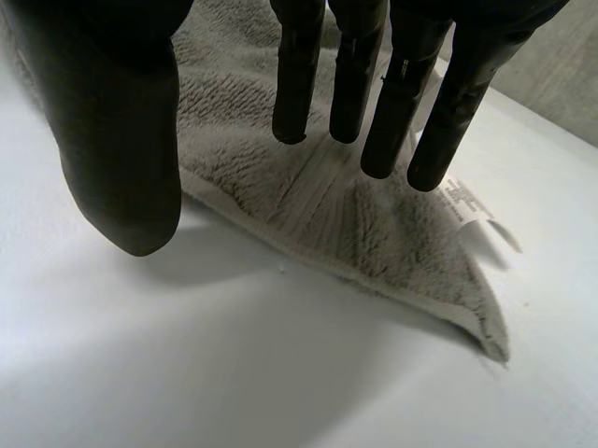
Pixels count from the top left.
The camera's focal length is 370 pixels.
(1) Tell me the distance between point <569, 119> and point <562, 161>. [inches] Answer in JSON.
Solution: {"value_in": 5.0}
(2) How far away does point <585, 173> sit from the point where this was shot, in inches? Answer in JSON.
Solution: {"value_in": 18.6}
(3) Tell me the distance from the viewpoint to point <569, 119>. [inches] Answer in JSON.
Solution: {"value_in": 22.0}
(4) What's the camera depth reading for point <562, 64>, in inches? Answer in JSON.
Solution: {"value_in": 21.8}
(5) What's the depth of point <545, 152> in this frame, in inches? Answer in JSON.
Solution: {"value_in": 19.3}
